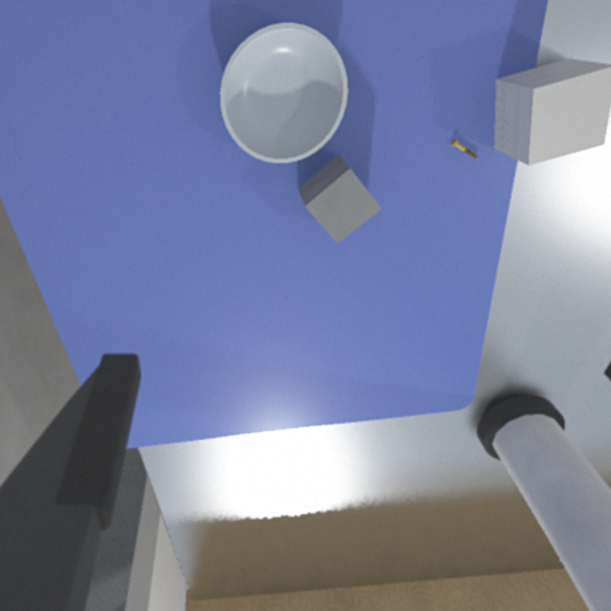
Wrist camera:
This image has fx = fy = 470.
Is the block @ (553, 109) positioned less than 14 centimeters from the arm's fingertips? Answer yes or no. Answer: No.
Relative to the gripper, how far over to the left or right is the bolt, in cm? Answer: 15.3 centimeters to the right.
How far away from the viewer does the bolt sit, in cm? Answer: 37.2 centimeters.
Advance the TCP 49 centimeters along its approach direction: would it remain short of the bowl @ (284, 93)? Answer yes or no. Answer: No.
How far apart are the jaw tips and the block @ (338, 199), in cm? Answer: 26.9 centimeters.
